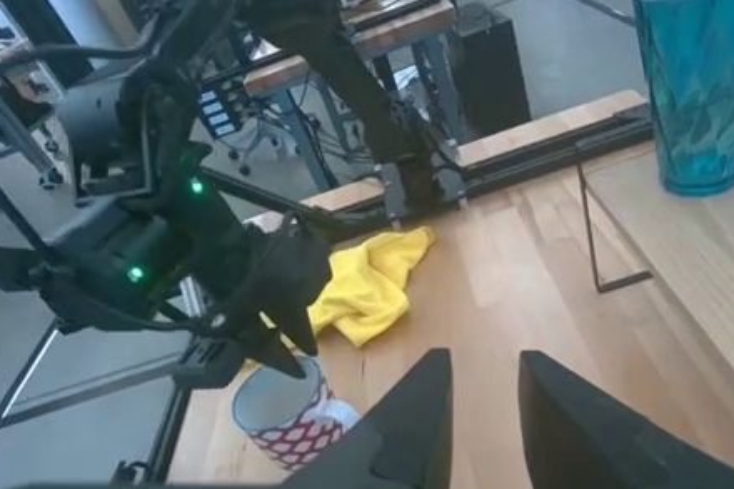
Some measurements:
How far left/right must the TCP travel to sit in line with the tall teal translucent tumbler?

About 177 mm right, I think.

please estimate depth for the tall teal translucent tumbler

About 372 mm from the camera.

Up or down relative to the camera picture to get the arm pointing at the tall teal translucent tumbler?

Up, in the camera frame.

